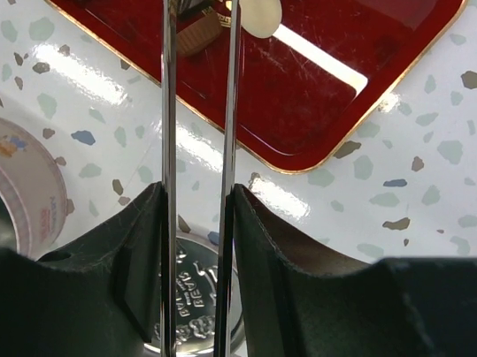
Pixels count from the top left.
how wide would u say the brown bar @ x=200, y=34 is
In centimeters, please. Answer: approximately 1.7 cm
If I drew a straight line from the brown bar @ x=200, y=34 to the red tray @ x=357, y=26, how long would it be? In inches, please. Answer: approximately 4.1 in
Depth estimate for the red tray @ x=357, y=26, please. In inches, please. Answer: approximately 8.9 in
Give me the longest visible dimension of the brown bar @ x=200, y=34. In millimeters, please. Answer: approximately 33 mm
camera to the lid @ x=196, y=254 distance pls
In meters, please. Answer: approximately 0.288 m
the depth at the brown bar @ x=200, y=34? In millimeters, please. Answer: approximately 219 mm
